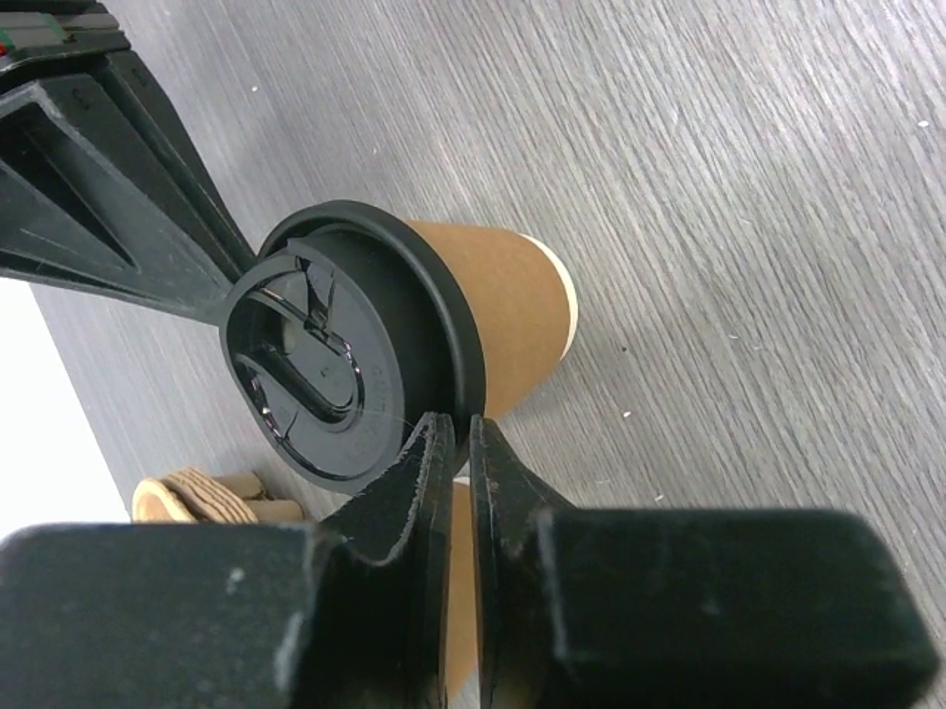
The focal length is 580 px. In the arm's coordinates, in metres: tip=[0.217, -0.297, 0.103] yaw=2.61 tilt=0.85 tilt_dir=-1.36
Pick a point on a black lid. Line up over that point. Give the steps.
Black lid: pixel (349, 338)
Going straight down, the gripper lands at: (519, 398)
Gap right in the picture: about -0.024 m
Gap up in the picture: about 0.023 m
Picture right, in the arm's axes = (cos(yaw), sin(yaw)) = (cos(2.61), sin(2.61)) = (-0.862, 0.507)
Picture up, in the arm's axes = (-sin(yaw), cos(yaw)) = (-0.507, -0.862)
Move = gap right * picture right + gap up * picture up = -0.024 * (-0.862, 0.507) + 0.023 * (-0.507, -0.862) = (0.009, -0.032) m
Goal = tip + move = (0.217, -0.297) + (0.009, -0.032) = (0.226, -0.329) m
Distance to move = sqrt(0.009^2 + (-0.032)^2) = 0.033 m
Lined up before the move (within 0.02 m)? 0.033 >= 0.02, so no
